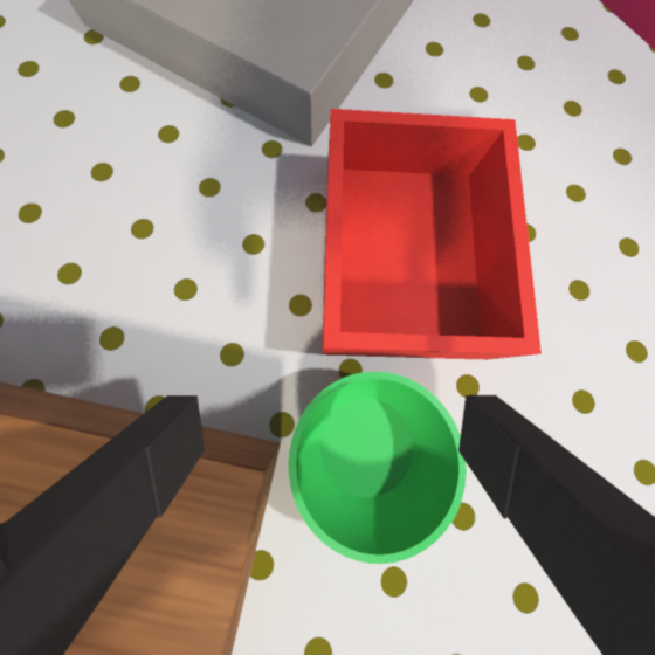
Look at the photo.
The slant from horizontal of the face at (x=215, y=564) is 0°.
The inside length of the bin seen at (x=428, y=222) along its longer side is 5 in.
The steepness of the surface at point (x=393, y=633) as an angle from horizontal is 0°.
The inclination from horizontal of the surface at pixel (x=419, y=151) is 90°.
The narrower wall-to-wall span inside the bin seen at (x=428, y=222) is 3 in.
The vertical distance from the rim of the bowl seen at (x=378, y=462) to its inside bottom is 1 in.
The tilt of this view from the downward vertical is 11°.
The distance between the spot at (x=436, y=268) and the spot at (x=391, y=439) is 4 in.
